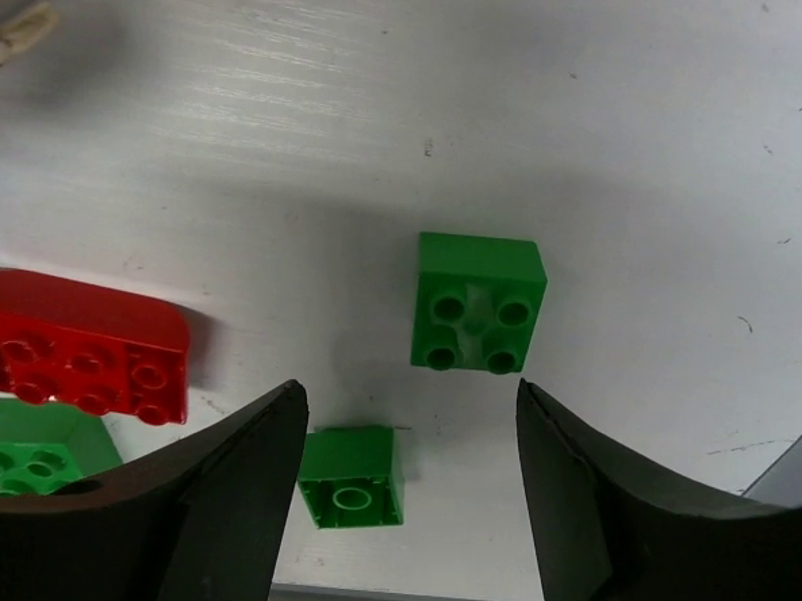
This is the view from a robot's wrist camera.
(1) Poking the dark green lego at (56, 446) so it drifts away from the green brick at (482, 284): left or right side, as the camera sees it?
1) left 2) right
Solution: 2
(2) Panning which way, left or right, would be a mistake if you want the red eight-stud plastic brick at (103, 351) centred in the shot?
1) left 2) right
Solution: 2
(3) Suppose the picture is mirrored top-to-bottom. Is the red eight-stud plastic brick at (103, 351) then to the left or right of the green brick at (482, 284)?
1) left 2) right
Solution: 1
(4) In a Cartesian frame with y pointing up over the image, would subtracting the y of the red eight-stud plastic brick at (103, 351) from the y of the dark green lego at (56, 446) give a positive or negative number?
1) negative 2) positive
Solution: 1
